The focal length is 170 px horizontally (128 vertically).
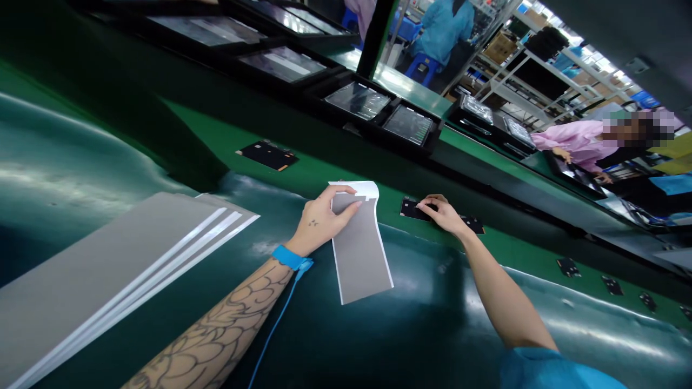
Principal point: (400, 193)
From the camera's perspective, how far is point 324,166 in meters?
0.396

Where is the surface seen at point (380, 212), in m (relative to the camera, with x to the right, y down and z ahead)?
(-0.045, 0.057, 0.388)

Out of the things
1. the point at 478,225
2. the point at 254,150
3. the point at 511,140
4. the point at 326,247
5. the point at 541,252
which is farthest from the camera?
the point at 511,140

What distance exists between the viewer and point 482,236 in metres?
0.486

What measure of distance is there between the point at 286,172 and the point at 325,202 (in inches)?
6.23

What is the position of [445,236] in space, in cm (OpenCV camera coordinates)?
(11.5, 14.5, 42.7)

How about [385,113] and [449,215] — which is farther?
[385,113]

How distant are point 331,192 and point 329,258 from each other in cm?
16.2

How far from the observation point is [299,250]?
253 millimetres

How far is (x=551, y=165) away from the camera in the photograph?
967mm

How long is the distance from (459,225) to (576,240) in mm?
663

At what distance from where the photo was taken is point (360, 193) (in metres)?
0.338

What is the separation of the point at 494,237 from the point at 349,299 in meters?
0.432

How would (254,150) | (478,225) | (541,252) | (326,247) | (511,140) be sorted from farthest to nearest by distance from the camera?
1. (511,140)
2. (541,252)
3. (478,225)
4. (254,150)
5. (326,247)

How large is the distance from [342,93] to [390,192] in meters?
0.455

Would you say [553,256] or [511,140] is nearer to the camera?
[553,256]

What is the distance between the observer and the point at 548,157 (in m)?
1.007

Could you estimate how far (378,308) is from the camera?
1.012 feet

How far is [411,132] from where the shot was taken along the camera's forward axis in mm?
575

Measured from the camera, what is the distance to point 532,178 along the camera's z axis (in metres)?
0.812

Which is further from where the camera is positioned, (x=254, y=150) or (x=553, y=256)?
(x=553, y=256)

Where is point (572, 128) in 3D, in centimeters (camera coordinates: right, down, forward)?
(103.8, -51.9, 101.1)

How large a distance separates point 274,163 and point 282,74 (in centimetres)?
38.7
